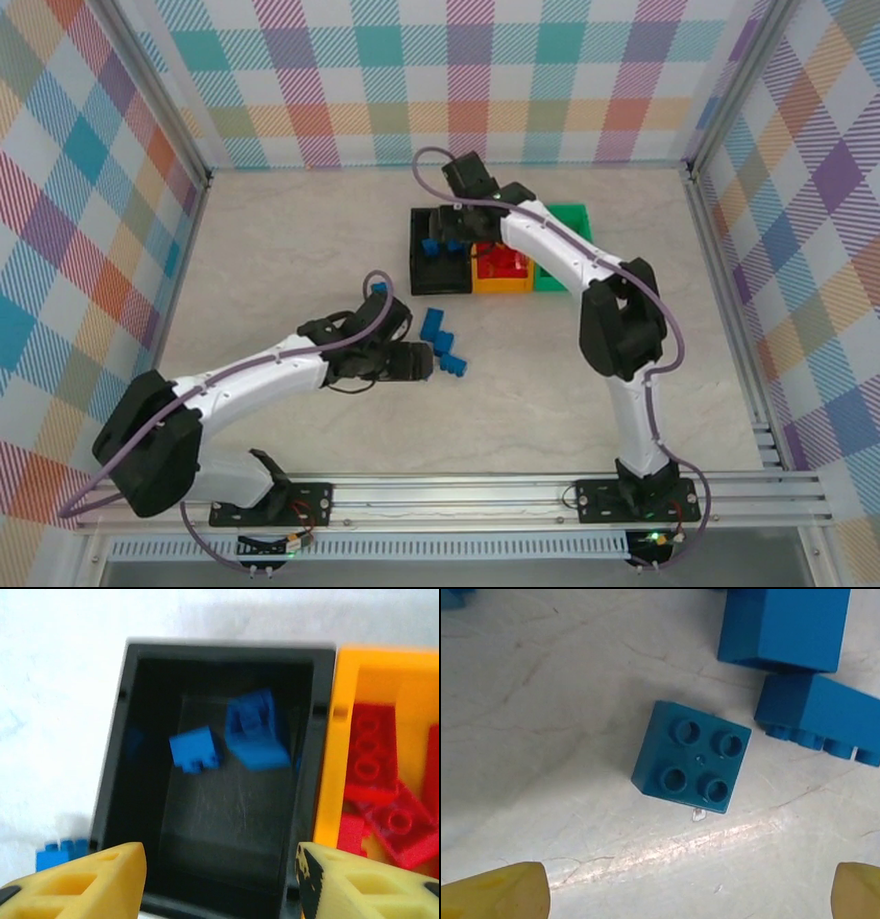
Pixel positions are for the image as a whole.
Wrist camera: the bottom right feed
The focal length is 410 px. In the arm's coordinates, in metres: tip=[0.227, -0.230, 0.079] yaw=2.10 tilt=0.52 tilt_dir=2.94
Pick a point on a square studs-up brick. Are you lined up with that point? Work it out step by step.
Square studs-up brick: pixel (692, 756)
Going straight down, the gripper lands at: (627, 814)
Error right in the image ~ 0.018 m
Error up in the image ~ 0.023 m
Image right, in the arm's axes = (cos(yaw), sin(yaw)) = (cos(2.10), sin(2.10)) = (-0.505, 0.863)
Image up, in the arm's axes = (-sin(yaw), cos(yaw)) = (-0.863, -0.505)
Move = error right * image right + error up * image up = 0.018 * (-0.505, 0.863) + 0.023 * (-0.863, -0.505) = (-0.029, 0.004) m
Target = tip + move = (0.227, -0.230) + (-0.029, 0.004) = (0.198, -0.226) m
Length of the move = sqrt((-0.029)**2 + 0.004**2) = 0.029 m
Lined up (within 0.02 m)? 0.029 >= 0.02, so no
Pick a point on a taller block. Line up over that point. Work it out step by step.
Taller block: pixel (787, 602)
Going straight down, the gripper lands at: (627, 814)
Error right in the image ~ 0.045 m
Error up in the image ~ 0.073 m
Image right, in the arm's axes = (cos(yaw), sin(yaw)) = (cos(2.10), sin(2.10)) = (-0.505, 0.863)
Image up, in the arm's axes = (-sin(yaw), cos(yaw)) = (-0.863, -0.505)
Move = error right * image right + error up * image up = 0.045 * (-0.505, 0.863) + 0.073 * (-0.863, -0.505) = (-0.086, 0.002) m
Target = tip + move = (0.227, -0.230) + (-0.086, 0.002) = (0.141, -0.228) m
Length of the move = sqrt((-0.086)**2 + 0.002**2) = 0.086 m
Lined up before moving (within 0.02 m)? 0.086 >= 0.02, so no
